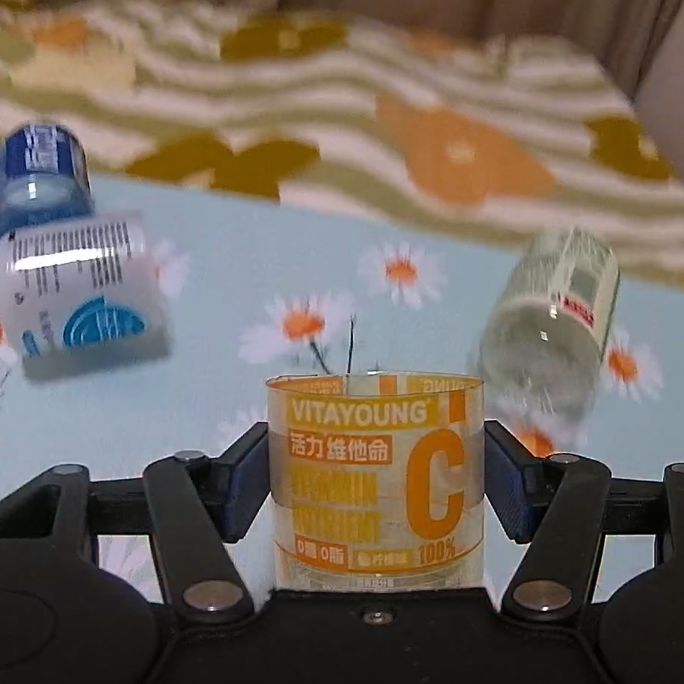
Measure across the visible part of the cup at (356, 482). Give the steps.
Physical size ≈ 5.1 cm
Edge pixels: (271, 486), (483, 478)
Apparent size = √((483 − 271)² + (486 − 478)²) = 212 px
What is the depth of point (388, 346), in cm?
28.5
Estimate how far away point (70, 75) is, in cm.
75.6
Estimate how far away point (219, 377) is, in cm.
25.1
